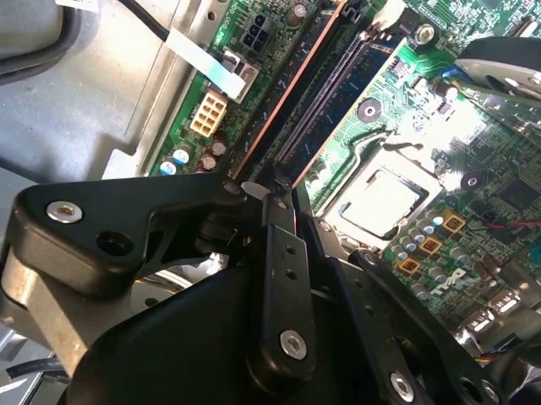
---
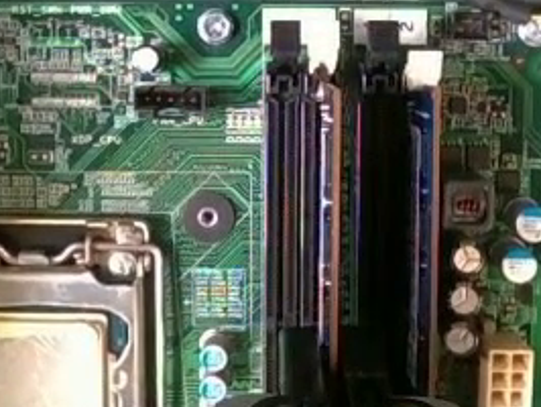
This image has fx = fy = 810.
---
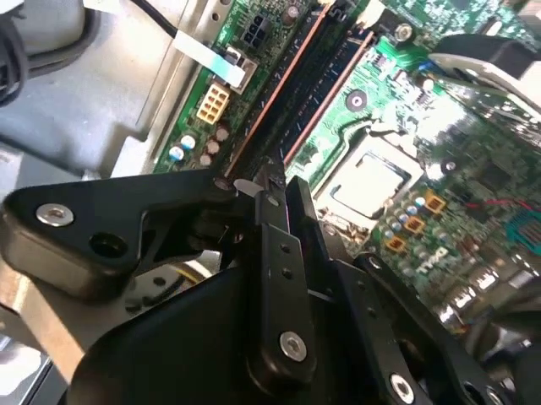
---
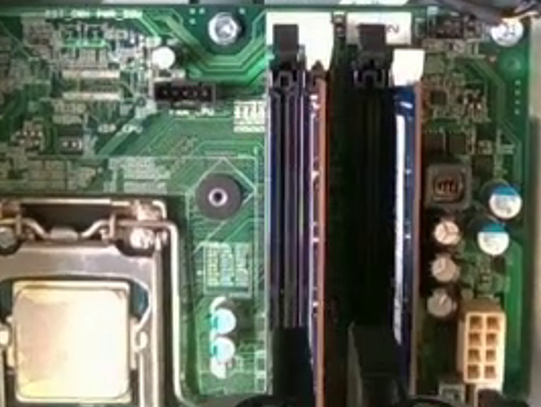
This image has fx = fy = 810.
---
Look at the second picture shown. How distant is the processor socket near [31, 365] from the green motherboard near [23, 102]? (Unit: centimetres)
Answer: 6.0
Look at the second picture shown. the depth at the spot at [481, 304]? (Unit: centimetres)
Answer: 17.9
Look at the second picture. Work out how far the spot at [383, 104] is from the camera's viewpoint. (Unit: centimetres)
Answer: 16.8
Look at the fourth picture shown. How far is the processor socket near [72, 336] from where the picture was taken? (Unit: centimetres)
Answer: 21.3
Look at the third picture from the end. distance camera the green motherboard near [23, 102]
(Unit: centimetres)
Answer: 18.1
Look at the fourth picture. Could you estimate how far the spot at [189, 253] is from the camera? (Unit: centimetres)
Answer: 21.4
